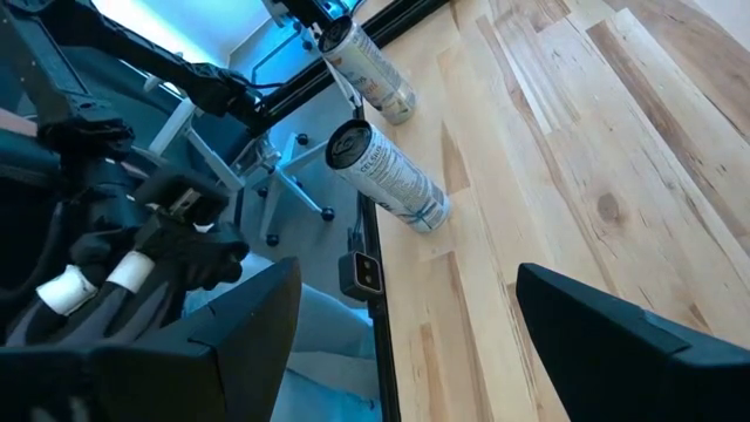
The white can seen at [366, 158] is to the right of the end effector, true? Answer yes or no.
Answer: no
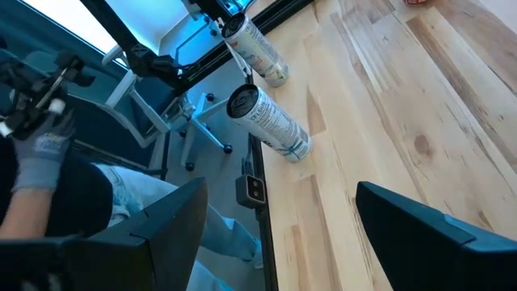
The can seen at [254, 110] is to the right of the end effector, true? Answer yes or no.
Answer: no
